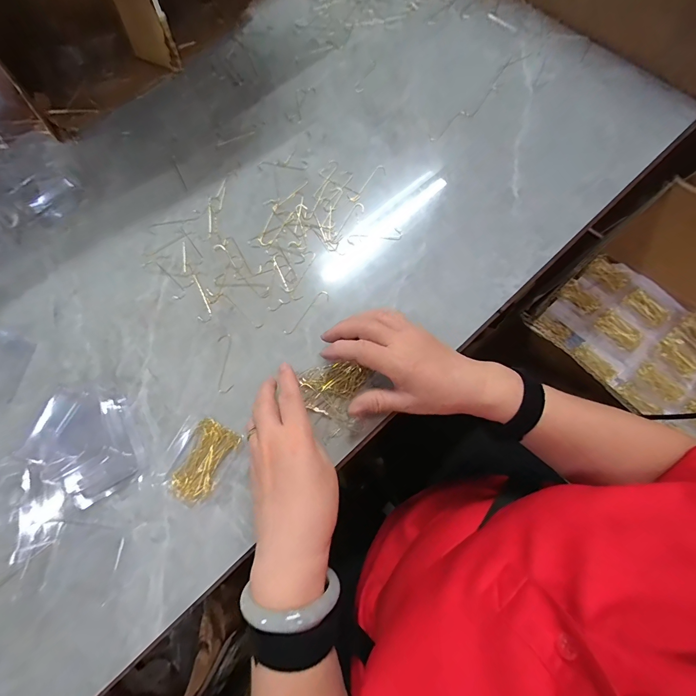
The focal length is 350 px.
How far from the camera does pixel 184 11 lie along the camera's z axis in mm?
539

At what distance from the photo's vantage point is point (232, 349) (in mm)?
371

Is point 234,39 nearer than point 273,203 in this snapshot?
No

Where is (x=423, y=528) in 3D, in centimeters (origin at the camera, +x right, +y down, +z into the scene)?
(8.3, 19.9, 38.6)

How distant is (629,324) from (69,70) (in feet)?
3.06

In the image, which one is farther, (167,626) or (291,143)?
(291,143)

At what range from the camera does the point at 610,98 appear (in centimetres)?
44.3

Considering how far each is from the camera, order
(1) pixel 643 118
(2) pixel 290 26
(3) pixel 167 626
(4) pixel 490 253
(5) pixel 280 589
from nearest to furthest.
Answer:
1. (5) pixel 280 589
2. (3) pixel 167 626
3. (4) pixel 490 253
4. (1) pixel 643 118
5. (2) pixel 290 26

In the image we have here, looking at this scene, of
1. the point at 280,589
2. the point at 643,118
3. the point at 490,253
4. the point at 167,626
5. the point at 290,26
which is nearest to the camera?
the point at 280,589

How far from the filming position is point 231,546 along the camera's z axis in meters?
0.32

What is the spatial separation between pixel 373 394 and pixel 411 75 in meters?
0.47

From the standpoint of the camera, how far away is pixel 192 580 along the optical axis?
312mm

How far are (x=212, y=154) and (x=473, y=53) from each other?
41.2 cm

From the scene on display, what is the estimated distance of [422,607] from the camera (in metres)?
0.23

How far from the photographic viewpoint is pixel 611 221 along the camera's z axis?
2.178 ft

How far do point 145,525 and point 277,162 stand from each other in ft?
1.41

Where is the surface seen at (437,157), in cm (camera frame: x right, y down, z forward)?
(11.0, -23.5, 43.3)

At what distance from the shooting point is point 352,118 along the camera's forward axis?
471mm

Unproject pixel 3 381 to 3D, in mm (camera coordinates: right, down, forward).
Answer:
(-364, 36, 371)

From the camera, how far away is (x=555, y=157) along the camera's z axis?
0.44 metres

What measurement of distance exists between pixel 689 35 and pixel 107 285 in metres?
0.79

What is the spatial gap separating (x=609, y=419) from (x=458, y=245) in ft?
0.74

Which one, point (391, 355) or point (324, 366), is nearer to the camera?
point (391, 355)
